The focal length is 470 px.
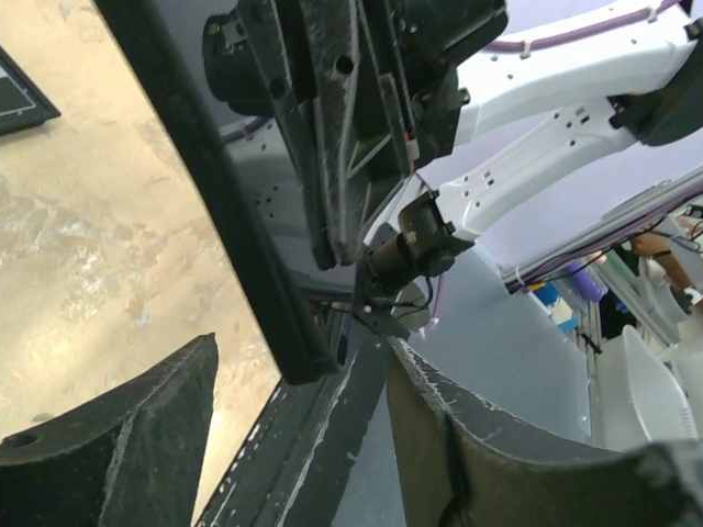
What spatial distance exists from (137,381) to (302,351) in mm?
61

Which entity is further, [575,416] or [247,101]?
[575,416]

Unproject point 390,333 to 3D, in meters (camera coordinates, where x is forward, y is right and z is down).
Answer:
(0.615, 0.050, 0.090)

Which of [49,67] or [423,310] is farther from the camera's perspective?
[423,310]

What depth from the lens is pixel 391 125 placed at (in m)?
0.22

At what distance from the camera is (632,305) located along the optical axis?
4.554 feet

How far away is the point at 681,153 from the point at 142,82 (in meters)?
0.84

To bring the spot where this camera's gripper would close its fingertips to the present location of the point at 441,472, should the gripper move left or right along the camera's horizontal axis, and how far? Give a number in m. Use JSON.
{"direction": "right", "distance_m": 0.031}

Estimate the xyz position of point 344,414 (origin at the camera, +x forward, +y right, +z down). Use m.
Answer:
(0.502, -0.008, 0.161)

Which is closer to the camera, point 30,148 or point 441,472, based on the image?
point 441,472

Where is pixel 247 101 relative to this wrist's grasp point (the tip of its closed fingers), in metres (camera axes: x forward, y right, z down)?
(0.068, -0.032, -0.100)

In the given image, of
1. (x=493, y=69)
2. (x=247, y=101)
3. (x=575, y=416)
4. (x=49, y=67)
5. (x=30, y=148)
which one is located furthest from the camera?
(x=575, y=416)

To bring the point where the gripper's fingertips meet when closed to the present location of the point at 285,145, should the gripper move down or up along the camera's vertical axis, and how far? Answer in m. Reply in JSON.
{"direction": "up", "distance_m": 0.073}

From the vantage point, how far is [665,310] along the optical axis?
138.7 cm

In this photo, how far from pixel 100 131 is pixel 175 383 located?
1.531 ft

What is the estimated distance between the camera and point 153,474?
0.09 meters

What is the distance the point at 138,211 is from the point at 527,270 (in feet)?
2.27

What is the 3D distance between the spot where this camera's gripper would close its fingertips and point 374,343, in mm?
448

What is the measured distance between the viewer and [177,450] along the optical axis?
0.335 feet

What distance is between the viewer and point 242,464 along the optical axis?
40.5 cm

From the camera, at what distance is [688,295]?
136.2cm

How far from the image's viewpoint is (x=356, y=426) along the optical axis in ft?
1.66

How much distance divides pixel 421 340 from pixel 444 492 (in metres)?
0.59

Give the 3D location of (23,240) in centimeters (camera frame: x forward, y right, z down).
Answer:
(37.3, -27.1, -1.9)

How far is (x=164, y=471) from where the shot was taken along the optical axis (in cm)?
9.4

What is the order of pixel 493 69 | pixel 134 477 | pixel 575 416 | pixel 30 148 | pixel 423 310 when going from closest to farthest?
pixel 134 477, pixel 493 69, pixel 30 148, pixel 423 310, pixel 575 416

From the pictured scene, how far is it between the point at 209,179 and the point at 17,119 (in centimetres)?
39.7
